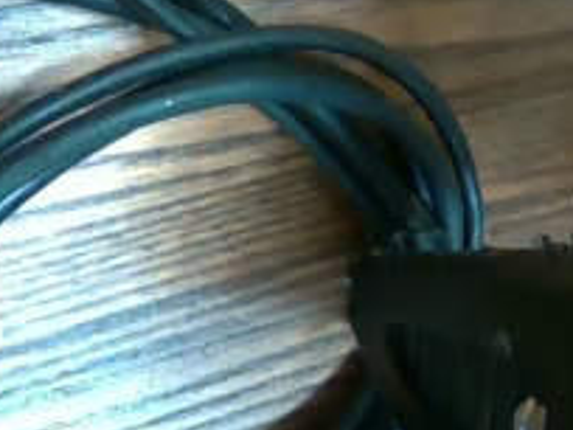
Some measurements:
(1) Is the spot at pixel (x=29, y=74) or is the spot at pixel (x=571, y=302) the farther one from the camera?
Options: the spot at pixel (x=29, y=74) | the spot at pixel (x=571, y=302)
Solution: the spot at pixel (x=29, y=74)
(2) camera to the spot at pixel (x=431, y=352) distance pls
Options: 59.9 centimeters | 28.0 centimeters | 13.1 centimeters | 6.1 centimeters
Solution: 13.1 centimeters
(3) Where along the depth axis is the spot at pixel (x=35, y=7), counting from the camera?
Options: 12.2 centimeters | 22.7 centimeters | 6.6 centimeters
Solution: 12.2 centimeters
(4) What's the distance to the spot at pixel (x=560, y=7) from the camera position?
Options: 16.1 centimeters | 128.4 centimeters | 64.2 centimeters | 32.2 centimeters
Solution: 16.1 centimeters
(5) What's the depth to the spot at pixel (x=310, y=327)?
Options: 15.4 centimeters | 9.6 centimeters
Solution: 15.4 centimeters
